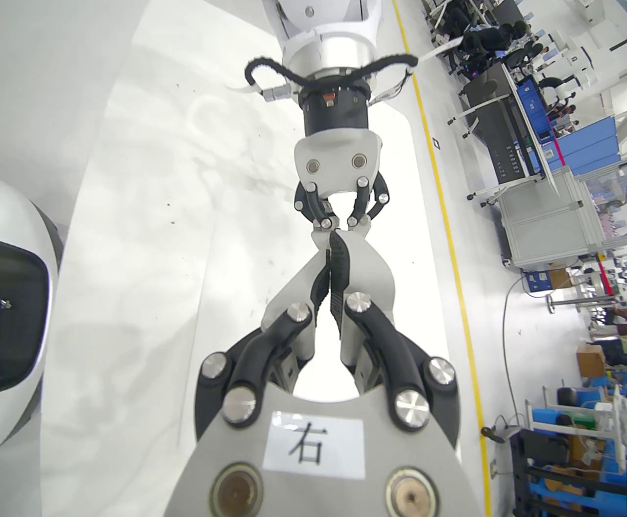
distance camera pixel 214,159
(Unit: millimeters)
approximately 311 millimeters
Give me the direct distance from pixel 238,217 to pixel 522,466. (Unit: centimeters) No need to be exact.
approximately 274 centimeters
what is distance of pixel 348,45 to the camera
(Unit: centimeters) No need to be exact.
approximately 17 centimeters
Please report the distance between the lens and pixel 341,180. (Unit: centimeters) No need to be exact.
approximately 19 centimeters
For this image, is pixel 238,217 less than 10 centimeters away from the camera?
nope
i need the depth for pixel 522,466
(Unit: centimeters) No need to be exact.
approximately 156 centimeters
